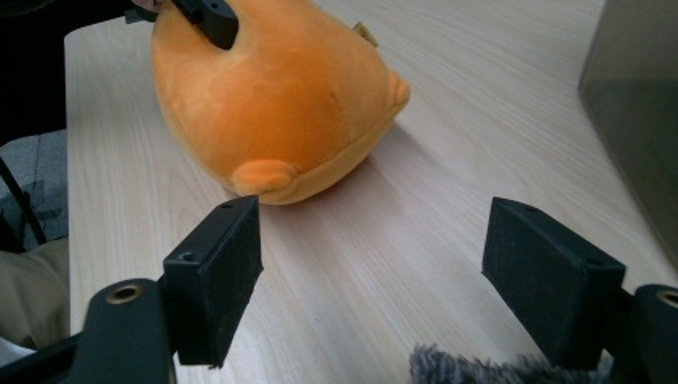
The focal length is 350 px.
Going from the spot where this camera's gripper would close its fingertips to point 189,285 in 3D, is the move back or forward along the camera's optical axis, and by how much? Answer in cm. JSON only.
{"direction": "back", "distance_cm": 4.8}

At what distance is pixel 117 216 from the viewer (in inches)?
8.73

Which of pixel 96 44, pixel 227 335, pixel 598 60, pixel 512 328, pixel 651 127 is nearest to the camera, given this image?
pixel 227 335

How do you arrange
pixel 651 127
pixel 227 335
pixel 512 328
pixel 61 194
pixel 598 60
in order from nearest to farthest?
pixel 227 335
pixel 512 328
pixel 651 127
pixel 598 60
pixel 61 194

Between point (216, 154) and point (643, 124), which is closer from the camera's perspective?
point (216, 154)

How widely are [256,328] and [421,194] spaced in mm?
120

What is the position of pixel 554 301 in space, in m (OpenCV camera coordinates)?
(0.046, 0.023, 0.073)

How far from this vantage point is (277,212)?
213 millimetres

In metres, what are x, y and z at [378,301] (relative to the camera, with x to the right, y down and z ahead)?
(0.020, 0.053, 0.169)

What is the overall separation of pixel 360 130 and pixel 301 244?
0.071m

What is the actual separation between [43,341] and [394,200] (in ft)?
0.981

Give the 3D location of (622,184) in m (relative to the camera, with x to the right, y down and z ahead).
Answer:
(0.167, -0.005, 0.202)

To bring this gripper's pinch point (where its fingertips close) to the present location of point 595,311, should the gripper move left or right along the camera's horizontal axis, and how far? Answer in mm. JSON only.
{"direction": "right", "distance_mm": 41}

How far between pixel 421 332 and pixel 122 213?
19.6 cm

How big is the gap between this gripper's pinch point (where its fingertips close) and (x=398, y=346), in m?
0.076

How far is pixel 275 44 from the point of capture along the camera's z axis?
0.516ft

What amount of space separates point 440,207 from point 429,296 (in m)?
0.057

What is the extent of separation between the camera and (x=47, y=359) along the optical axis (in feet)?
0.177

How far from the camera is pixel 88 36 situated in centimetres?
42.9

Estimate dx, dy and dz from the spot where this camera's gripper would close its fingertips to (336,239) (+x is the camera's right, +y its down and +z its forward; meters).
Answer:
(-0.010, 0.018, 0.083)

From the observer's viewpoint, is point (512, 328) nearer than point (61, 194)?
Yes

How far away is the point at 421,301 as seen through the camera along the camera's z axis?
0.167m

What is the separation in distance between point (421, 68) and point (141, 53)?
303mm

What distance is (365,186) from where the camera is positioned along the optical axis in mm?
220

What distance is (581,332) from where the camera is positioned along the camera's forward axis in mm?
69

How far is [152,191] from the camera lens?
0.234m
